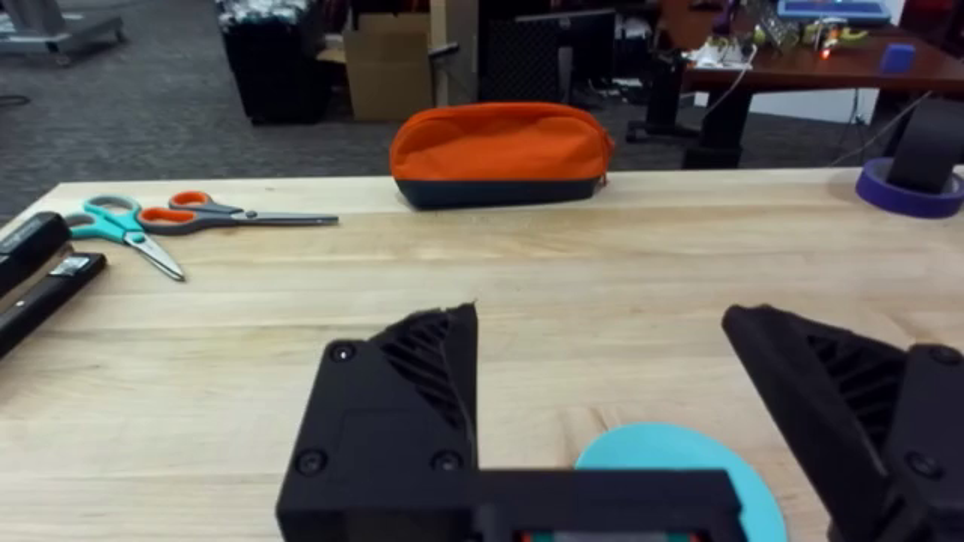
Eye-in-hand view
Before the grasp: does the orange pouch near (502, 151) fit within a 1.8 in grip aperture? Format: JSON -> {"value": false}
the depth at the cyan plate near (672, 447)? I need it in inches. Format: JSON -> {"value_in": 13.3}
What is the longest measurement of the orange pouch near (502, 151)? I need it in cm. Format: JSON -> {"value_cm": 24.4}
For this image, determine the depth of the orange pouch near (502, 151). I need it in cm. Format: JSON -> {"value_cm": 57.9}
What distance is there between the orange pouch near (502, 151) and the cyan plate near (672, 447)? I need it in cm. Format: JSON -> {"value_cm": 35.2}
